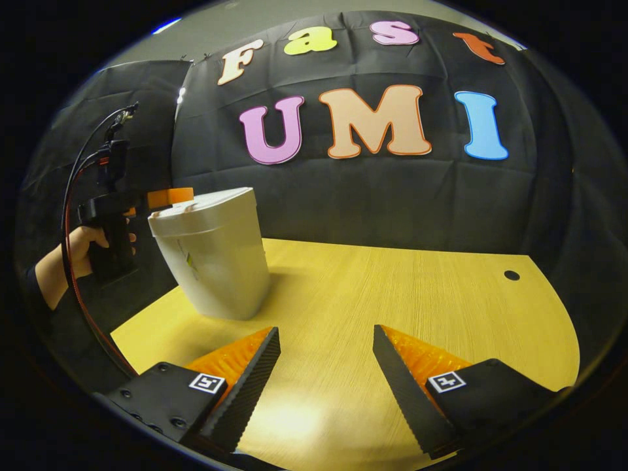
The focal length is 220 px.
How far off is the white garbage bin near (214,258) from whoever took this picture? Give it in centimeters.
The depth is 34.7 cm.
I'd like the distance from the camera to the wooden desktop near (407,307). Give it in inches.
Estimated at 15.6 in.
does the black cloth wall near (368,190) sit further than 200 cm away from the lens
no
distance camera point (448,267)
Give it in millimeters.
513 mm or so.
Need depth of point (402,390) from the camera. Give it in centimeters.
Its depth is about 7.5 cm.
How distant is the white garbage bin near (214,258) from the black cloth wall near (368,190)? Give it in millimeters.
Roughly 540 mm in a straight line.
